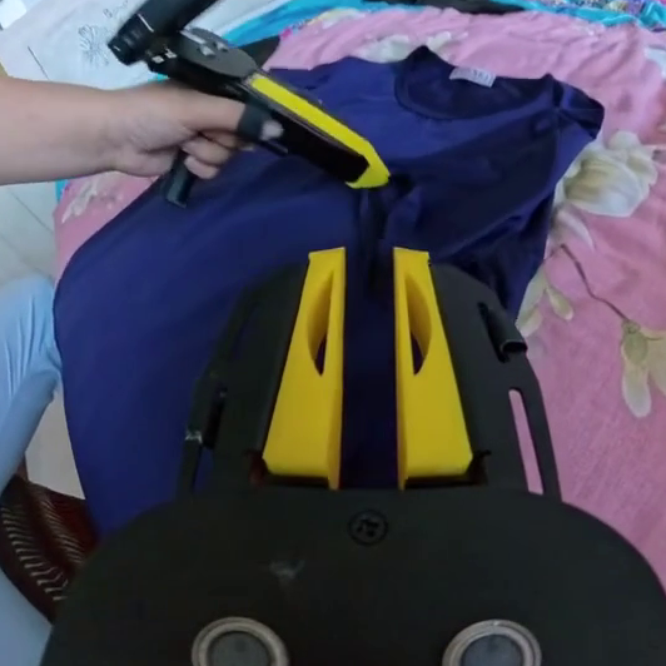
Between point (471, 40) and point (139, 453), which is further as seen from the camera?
point (471, 40)

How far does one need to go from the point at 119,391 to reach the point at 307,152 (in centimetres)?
22.9

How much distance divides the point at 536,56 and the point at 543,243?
0.936ft

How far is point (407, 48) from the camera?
0.378 meters

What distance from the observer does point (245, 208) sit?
0.303 meters

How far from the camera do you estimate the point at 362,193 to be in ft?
0.860

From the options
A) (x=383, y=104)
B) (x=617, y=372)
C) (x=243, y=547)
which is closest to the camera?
(x=243, y=547)

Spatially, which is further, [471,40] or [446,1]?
[446,1]

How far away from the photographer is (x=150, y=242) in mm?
332

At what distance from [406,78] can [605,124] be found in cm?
23.5

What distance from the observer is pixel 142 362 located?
0.259 metres

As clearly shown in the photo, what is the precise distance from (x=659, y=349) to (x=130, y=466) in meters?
0.320

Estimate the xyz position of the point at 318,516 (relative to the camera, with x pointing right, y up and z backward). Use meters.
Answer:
(-0.003, -0.029, -0.054)

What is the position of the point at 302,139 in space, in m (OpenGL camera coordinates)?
(-0.021, 0.120, -0.199)

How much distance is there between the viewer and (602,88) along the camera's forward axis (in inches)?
8.35

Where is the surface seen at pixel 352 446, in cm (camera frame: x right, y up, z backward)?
(0.9, -5.7, -17.5)

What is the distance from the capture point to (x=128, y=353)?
26.9cm

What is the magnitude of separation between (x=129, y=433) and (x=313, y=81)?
1.486ft

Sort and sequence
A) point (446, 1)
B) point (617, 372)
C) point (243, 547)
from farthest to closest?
point (446, 1) → point (617, 372) → point (243, 547)

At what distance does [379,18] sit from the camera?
49.7cm

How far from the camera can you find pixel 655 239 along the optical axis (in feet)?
0.498

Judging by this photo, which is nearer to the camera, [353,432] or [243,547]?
[243,547]

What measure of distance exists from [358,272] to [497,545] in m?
0.193
